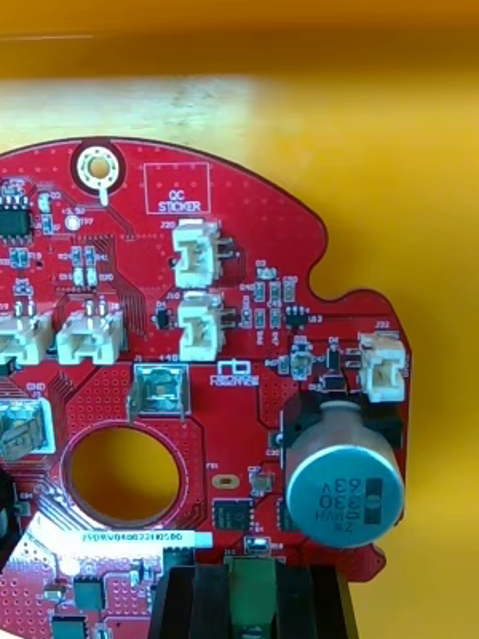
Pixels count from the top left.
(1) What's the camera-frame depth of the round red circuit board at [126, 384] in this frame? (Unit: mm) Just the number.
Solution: 102
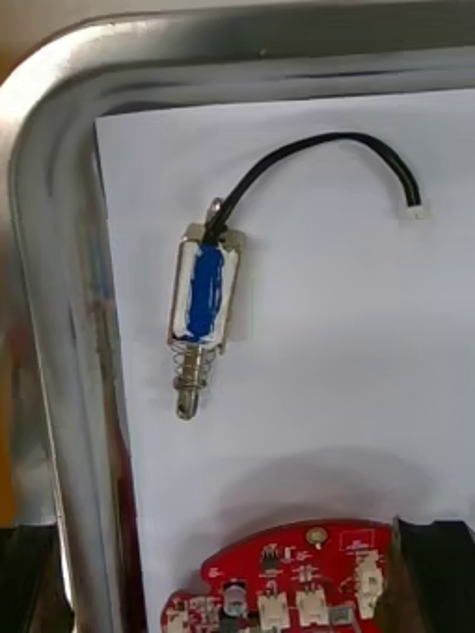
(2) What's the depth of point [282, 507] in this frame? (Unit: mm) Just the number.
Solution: 228
